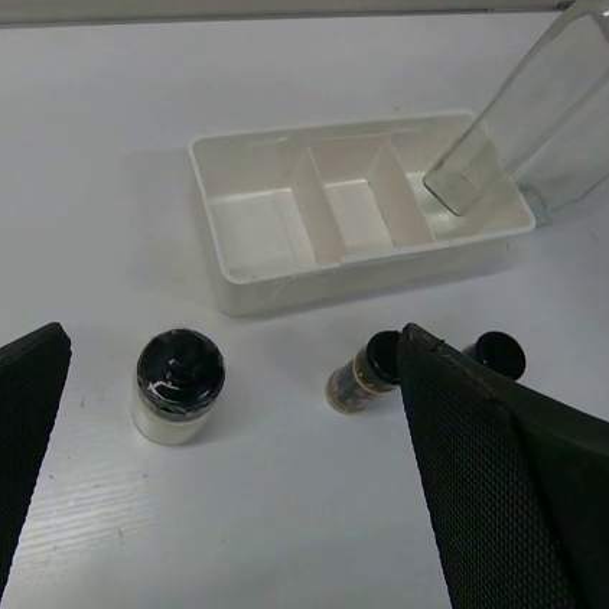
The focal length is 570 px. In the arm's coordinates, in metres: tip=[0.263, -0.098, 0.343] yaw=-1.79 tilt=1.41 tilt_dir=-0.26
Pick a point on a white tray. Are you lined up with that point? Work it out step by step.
White tray: pixel (321, 212)
Spot straight below the gripper: (155, 501)
Gap right in the picture ≈ 0.127 m
Gap up in the picture ≈ 0.249 m
Picture right, in the arm's axes = (cos(yaw), sin(yaw)) = (cos(-1.79), sin(-1.79)) = (-0.217, -0.976)
Picture up, in the arm's axes = (-sin(yaw), cos(yaw)) = (0.976, -0.217)
Move = gap right * picture right + gap up * picture up = 0.127 * (-0.217, -0.976) + 0.249 * (0.976, -0.217) = (0.215, -0.178) m
Goal = tip + move = (0.263, -0.098) + (0.215, -0.178) = (0.478, -0.276) m
Distance to move = sqrt(0.215^2 + (-0.178)^2) = 0.279 m
Lined up (within 0.02 m)? 0.279 >= 0.02, so no
